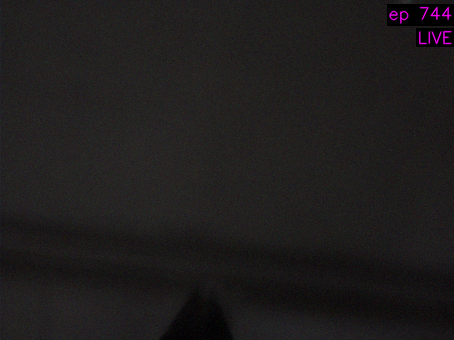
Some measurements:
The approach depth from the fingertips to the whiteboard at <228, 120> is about 0.31 meters.
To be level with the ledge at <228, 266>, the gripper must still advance 0.26 meters.
